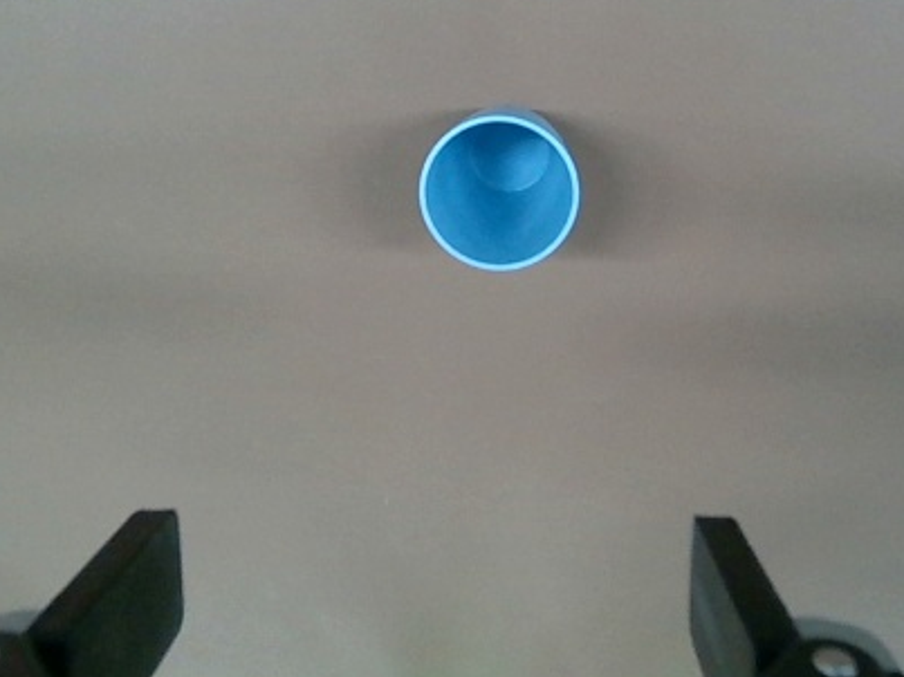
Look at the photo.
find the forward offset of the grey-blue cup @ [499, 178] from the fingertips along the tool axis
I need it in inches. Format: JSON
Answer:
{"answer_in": 15}
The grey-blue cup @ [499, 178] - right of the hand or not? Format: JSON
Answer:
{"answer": true}
